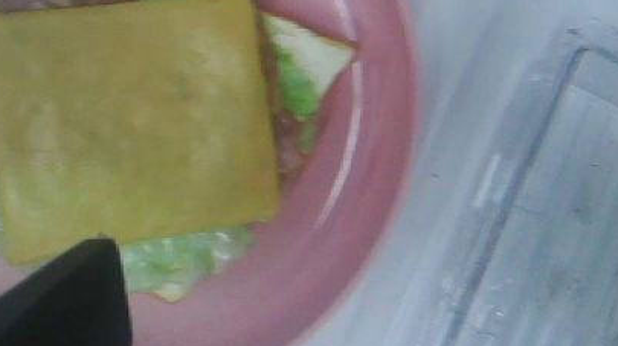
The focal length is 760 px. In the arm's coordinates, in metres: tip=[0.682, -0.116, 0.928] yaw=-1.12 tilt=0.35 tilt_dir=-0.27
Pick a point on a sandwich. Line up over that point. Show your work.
Sandwich: pixel (109, 90)
Where the gripper would land: (293, 124)
Gap right in the picture: about -0.060 m
Gap up in the picture: about 0.014 m
Picture right, in the arm's axes = (cos(yaw), sin(yaw)) = (cos(-1.12), sin(-1.12)) = (0.436, -0.900)
Picture up, in the arm's axes = (-sin(yaw), cos(yaw)) = (0.900, 0.436)
Move = gap right * picture right + gap up * picture up = -0.060 * (0.436, -0.900) + 0.014 * (0.900, 0.436) = (-0.014, 0.060) m
New position = tip + move = (0.682, -0.116) + (-0.014, 0.060) = (0.668, -0.056) m
Length of the move = sqrt((-0.014)^2 + 0.060^2) = 0.062 m
Already lined up (within 0.02 m)? 0.062 >= 0.02, so no
